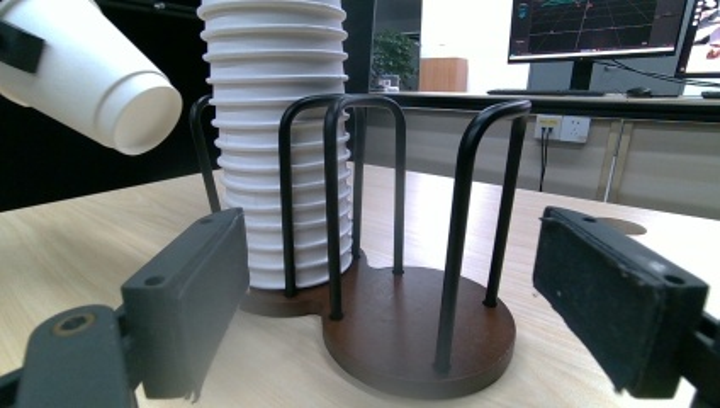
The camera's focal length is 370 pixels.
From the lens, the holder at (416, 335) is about 19.2 centimetres away.
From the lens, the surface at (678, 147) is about 116.8 centimetres away.
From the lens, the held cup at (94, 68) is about 23.0 centimetres away.
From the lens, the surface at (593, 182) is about 133.6 centimetres away.
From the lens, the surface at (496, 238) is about 20.1 centimetres away.
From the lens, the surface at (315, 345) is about 20.1 centimetres away.
